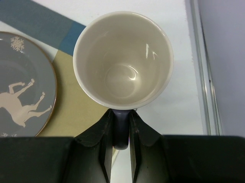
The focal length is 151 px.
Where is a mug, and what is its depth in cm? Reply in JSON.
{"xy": [122, 61], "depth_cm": 16.7}
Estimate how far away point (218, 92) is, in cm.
32.6
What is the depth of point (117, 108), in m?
0.11
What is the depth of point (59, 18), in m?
0.29
